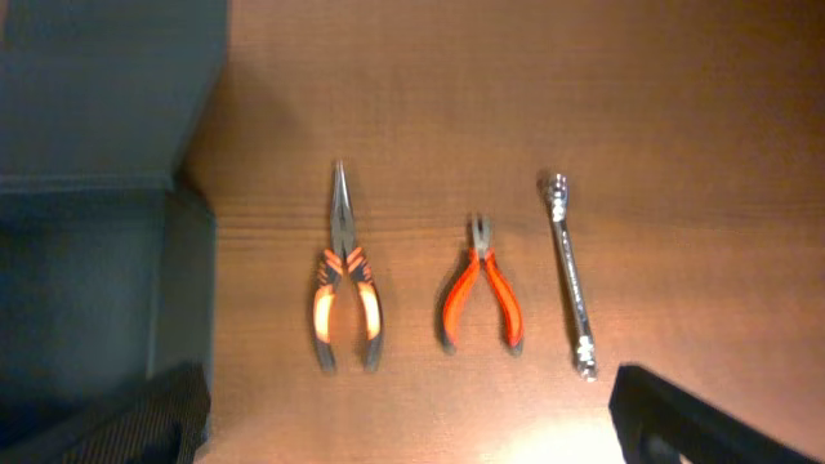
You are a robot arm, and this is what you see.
Query: How far laterally do the gripper fingers have to travel to be aligned with the long-nose pliers at (343, 235)? A rough figure will do. Tell me briefly.
Result: Probably 55 millimeters to the left.
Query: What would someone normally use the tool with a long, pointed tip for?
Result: It is normally used for gripping, bending or reaching small things in tight spaces.
Query: how far in front of the tool tip is the long-nose pliers at (343, 235), along the approach
A rough figure will do. Tell me briefly.
Result: 238 millimeters more.
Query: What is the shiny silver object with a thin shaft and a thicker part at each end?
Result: A double-ended metal wrench
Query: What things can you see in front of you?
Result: I can see two pairs of pliers, a double-ended silver metal tool and a dark bin on a wooden surface.
